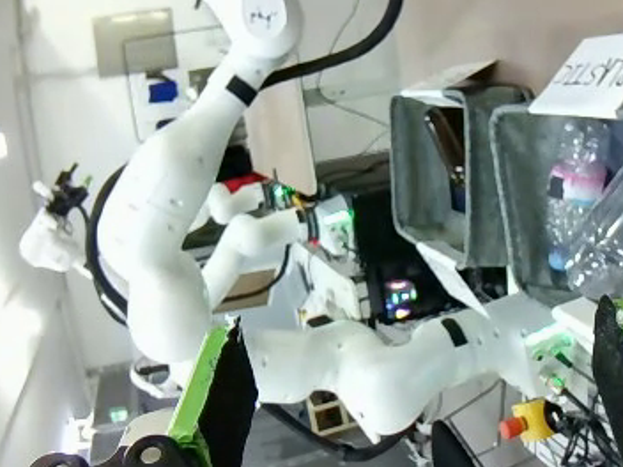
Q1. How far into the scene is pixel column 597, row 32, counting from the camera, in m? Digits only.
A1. 0.589

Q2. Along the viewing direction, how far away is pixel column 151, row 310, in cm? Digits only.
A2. 76.9

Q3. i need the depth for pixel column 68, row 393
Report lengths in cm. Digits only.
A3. 474.1

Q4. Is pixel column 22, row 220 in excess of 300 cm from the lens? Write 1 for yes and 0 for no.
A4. 1

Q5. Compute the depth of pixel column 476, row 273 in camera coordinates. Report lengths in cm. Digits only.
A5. 83.6

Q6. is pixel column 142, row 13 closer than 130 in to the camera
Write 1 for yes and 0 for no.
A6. 0

